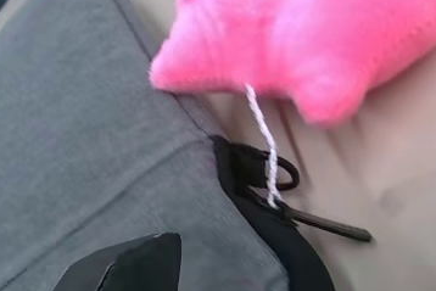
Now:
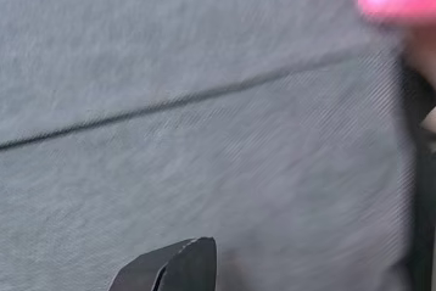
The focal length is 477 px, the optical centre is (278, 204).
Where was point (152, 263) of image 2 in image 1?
on the gripper
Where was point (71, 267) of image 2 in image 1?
out of view
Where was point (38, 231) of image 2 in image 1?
out of view
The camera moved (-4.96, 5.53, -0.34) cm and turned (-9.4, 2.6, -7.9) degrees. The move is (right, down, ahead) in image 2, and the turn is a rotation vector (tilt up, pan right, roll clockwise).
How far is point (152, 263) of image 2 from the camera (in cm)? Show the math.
In image 1: it moves with the camera, so can't triangulate
Depth ≈ 7.5 cm
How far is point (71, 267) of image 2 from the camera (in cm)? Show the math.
In image 1: out of view, so can't triangulate
Depth ≈ 11.3 cm
